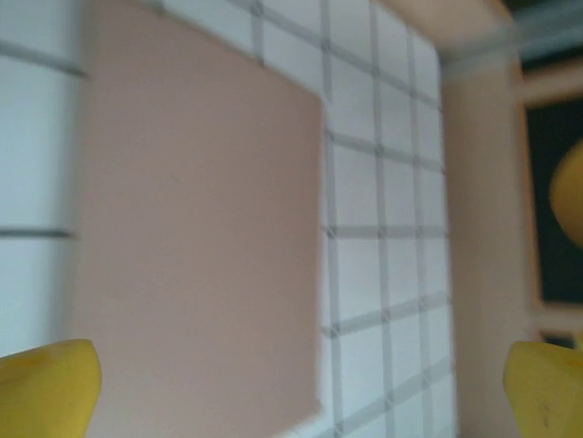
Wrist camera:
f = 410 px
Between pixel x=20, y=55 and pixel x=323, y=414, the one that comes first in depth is pixel x=20, y=55.
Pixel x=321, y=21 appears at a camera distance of 43.4cm.
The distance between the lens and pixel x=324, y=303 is 41.2cm.
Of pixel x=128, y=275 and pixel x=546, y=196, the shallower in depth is pixel x=128, y=275.
